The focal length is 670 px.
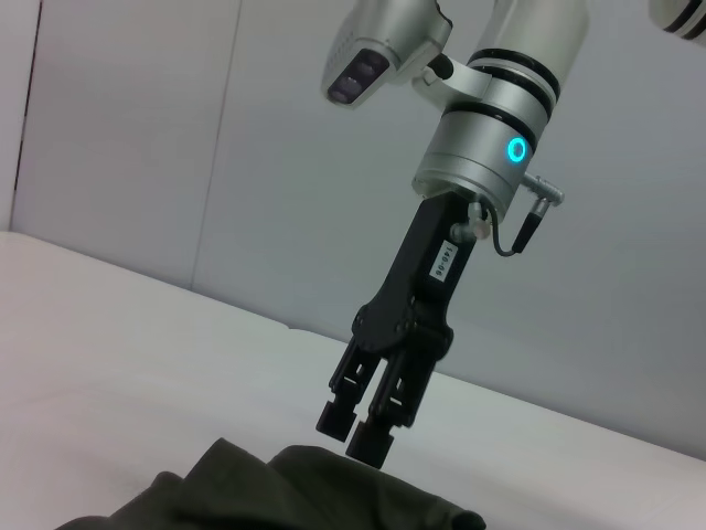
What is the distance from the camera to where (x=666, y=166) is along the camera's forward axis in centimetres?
79.7

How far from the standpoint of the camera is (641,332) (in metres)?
0.82

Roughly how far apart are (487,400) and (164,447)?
0.44 meters

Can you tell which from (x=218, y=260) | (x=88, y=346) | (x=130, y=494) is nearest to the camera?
(x=130, y=494)

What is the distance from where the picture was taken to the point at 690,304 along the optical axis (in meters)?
0.80

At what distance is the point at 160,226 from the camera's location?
3.550 ft

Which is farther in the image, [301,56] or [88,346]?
[301,56]

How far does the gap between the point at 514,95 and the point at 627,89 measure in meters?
0.46

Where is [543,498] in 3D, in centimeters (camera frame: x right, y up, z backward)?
(17.2, -20.0, -59.2)

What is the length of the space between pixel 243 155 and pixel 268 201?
0.08 m

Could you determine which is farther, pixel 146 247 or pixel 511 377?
pixel 146 247

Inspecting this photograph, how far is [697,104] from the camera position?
30.74 inches

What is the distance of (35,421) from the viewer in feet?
1.74

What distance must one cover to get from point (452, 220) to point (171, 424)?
0.31 meters

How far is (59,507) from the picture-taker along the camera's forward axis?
0.42 m

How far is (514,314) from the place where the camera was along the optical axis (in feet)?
2.86

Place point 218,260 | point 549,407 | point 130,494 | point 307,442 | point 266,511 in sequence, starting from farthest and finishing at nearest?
1. point 218,260
2. point 549,407
3. point 307,442
4. point 130,494
5. point 266,511

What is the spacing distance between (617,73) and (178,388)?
61.8 centimetres

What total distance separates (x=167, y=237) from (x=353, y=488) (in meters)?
0.78

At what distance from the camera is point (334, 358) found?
878 mm

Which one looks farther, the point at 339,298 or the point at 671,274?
the point at 339,298

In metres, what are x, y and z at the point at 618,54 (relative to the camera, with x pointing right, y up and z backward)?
(0.324, 0.256, -0.806)

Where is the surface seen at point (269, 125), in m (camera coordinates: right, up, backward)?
(-0.112, 0.213, -0.991)
